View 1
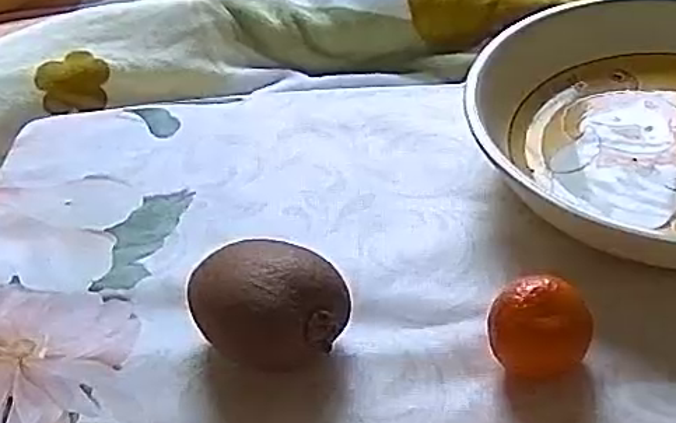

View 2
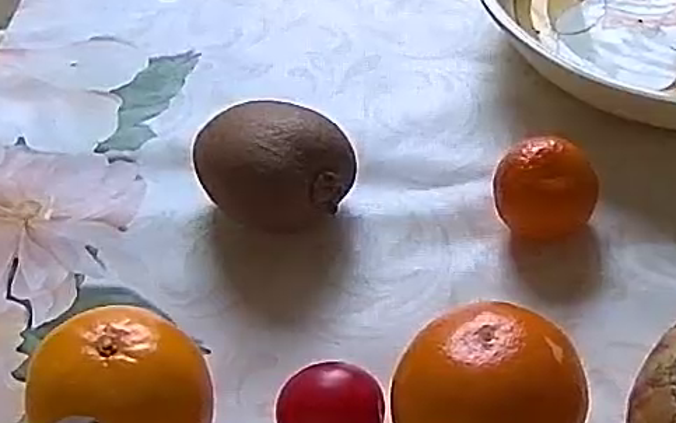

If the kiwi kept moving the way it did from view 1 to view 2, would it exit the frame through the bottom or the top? The top
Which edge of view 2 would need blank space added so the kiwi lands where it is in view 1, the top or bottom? Top
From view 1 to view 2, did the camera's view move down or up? Down
